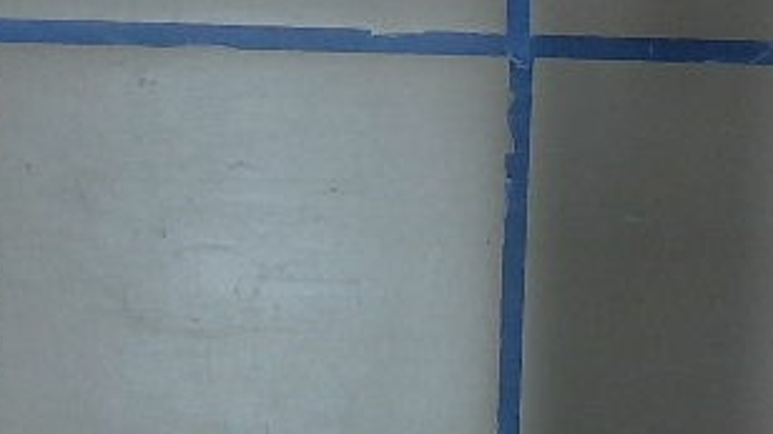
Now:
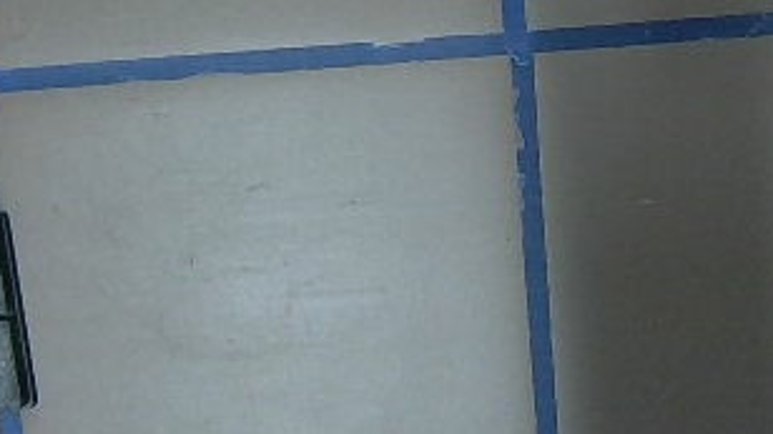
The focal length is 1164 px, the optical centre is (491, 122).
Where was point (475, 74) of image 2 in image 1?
[472, 72]
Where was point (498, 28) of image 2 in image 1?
[501, 29]
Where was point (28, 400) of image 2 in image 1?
out of view
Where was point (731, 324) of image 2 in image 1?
[704, 351]
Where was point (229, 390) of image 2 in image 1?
[189, 368]
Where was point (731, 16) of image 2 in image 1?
[738, 40]
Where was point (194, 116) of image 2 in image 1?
[180, 86]
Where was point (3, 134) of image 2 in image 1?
out of view
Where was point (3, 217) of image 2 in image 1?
out of view
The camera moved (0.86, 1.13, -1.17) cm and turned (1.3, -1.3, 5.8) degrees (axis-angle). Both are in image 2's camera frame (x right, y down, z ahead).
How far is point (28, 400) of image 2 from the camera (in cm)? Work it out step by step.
Match in image 1: out of view, so can't triangulate
Estimated depth ≈ 51.6 cm
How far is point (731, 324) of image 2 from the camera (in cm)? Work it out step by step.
Match in image 1: (704, 351)
Lens distortion: small
Without the rotation = (704, 351) rotated by (-1.3, 1.3, -5.8) degrees = (756, 355)
Disparity in y = 355 - 324 = 31 px
Pixels from centre = 355 - 122 = 233 px
Depth = (focal length × move down - pixels from centre × move ahead) / disparity = (1164 × 1.13 - 233 × (-1.17)) / 31 = (1315.32 - (-272.61)) / 31 = 1587.93 / 31 = 51.2 cm
